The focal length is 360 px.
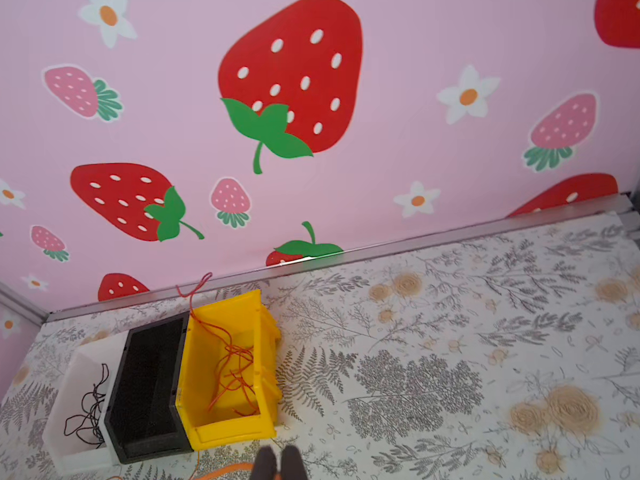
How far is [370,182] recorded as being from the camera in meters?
0.533

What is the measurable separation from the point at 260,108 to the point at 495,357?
397mm

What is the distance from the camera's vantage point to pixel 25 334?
804 millimetres

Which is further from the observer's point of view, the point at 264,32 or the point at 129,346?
the point at 129,346

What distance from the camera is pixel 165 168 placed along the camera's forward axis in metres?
0.530

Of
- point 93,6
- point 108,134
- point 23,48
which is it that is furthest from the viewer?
point 108,134

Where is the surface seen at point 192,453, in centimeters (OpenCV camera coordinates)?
(-17.9, 28.1, 47.1)

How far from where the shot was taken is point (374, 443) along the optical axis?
0.413m

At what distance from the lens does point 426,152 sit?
1.635 feet

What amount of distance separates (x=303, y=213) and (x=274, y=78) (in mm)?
202

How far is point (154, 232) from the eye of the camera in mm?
627

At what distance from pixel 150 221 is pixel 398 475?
1.697ft

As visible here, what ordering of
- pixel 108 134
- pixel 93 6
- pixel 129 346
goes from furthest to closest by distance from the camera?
pixel 129 346 > pixel 108 134 > pixel 93 6

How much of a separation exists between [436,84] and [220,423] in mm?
463

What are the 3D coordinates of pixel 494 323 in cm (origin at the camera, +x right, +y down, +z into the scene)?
(20.8, 9.7, 46.0)

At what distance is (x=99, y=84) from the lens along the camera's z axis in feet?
1.448

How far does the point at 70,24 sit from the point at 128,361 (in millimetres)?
427

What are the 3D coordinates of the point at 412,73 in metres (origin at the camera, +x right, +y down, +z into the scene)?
(0.100, -0.173, 0.430)

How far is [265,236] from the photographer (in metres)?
0.619

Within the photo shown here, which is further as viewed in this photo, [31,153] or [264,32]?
[31,153]

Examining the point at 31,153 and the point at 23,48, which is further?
the point at 31,153

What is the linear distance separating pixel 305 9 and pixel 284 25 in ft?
0.088

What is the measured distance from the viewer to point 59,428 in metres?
0.496
